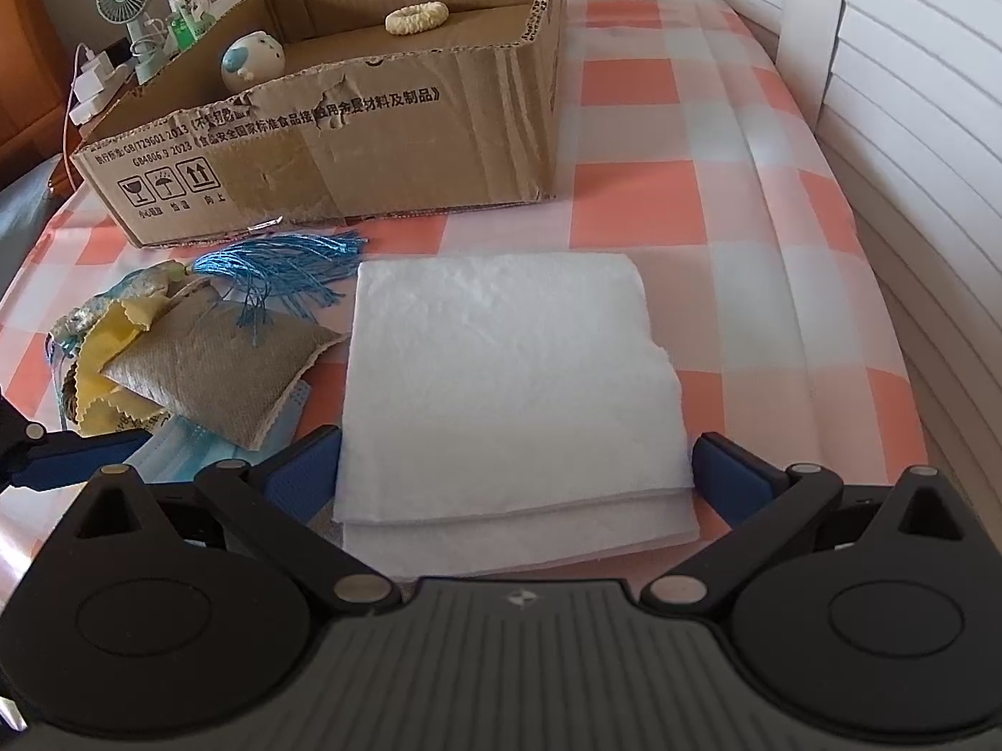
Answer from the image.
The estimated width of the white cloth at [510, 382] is 0.09 m.
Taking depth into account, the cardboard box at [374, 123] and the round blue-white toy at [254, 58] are 0.18 m apart.
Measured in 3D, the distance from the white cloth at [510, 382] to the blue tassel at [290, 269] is 0.13 m.
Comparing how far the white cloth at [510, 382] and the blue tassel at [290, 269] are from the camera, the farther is the blue tassel.
